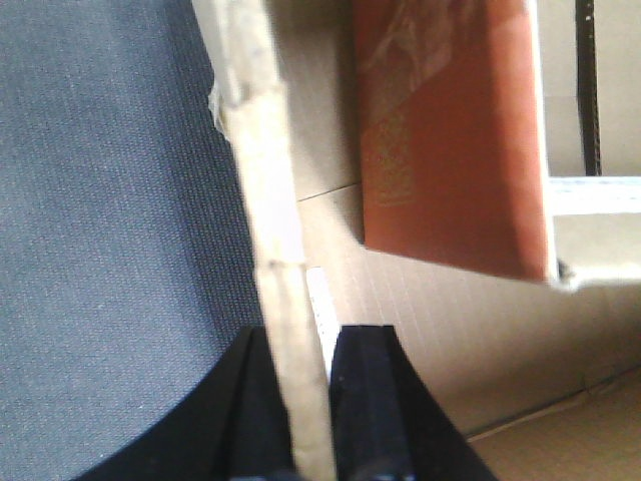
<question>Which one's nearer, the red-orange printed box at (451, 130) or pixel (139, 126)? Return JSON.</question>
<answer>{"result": "red-orange printed box at (451, 130)"}</answer>
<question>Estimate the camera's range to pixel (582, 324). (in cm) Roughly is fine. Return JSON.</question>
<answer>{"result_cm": 29}</answer>
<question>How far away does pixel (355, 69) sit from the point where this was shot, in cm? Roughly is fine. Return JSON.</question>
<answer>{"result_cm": 26}</answer>
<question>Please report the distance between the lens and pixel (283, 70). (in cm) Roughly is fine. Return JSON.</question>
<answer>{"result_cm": 26}</answer>
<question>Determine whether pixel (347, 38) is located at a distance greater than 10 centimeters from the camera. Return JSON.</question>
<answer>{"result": true}</answer>
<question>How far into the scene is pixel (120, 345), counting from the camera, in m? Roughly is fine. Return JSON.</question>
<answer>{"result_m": 0.26}</answer>
